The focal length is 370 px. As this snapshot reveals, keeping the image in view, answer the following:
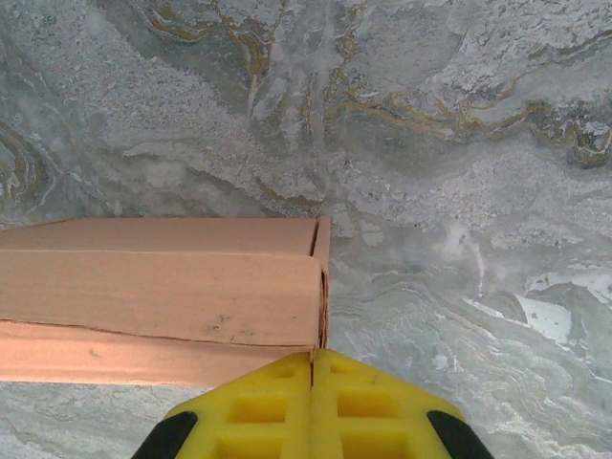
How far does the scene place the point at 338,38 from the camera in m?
0.200

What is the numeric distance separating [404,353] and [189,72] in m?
0.204

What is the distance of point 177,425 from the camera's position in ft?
0.199

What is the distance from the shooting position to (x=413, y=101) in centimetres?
20.1

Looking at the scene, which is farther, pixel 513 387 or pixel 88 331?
pixel 513 387

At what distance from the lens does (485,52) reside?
19.4cm

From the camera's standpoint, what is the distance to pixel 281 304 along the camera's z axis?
0.108 m

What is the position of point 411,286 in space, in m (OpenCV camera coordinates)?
(0.060, 0.032, 0.215)

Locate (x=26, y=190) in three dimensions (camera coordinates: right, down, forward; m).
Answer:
(-0.174, -0.024, 0.228)

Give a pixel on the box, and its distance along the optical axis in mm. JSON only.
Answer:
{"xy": [163, 297], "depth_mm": 111}

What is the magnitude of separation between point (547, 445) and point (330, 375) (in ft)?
0.726

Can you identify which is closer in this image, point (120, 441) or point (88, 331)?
point (88, 331)

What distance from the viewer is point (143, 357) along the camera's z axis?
114mm

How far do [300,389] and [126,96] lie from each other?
207 mm

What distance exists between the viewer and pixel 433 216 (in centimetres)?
20.8

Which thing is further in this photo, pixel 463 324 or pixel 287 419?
pixel 463 324

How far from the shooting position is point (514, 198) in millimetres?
203

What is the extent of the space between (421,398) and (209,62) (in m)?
0.202
